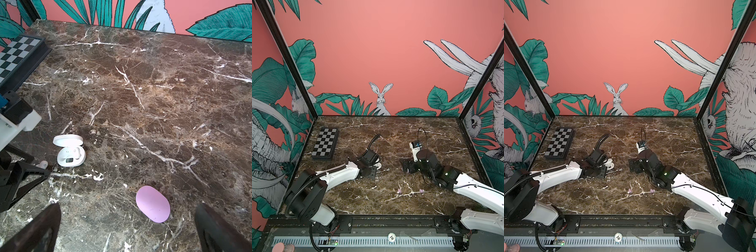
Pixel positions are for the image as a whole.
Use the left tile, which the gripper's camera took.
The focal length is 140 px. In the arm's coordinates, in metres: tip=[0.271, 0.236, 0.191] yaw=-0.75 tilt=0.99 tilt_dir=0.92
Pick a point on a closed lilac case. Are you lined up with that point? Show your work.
Closed lilac case: at (153, 204)
Going straight down, the gripper lands at: (140, 214)
Error right in the image ≈ 0.024 m
Error up in the image ≈ 0.014 m
Image right, in the arm's axes = (cos(yaw), sin(yaw)) = (cos(-0.75), sin(-0.75)) = (0.732, -0.682)
Image up, in the arm's axes = (-sin(yaw), cos(yaw)) = (0.682, 0.732)
Move = error right × image right + error up × image up = 0.024 × (0.732, -0.682) + 0.014 × (0.682, 0.732) = (0.027, -0.006) m
Target = tip + move = (0.271, 0.236) + (0.027, -0.006) = (0.298, 0.230) m
Length of the move = √(0.027² + (-0.006)²) = 0.028 m
Lined up (within 0.02 m)? 0.028 ≥ 0.02, so no
